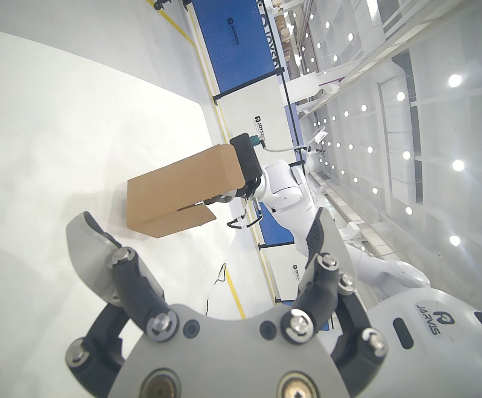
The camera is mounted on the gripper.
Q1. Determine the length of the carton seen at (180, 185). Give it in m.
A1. 0.188m.

